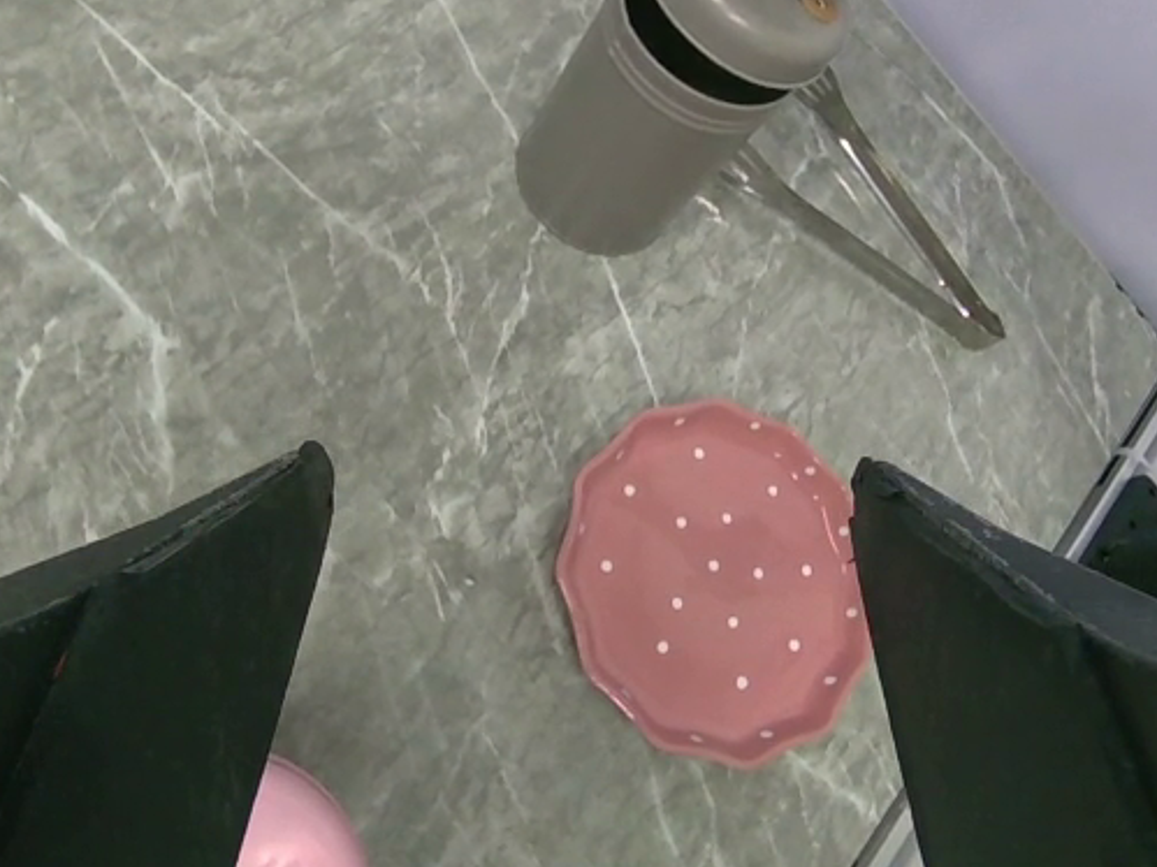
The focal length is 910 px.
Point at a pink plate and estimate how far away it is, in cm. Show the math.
Position in the image: (703, 564)
Edges: (686, 406), (733, 762)
Size in the image = √((733 − 686)² + (762 − 406)²) = 359 px
Actual size ≈ 19.0 cm
Depth = focal length × actual size / size in the image = 910 × 19.0 / 359 = 48.2 cm
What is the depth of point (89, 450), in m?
0.407
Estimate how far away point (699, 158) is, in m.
0.468
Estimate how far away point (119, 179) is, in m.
0.454
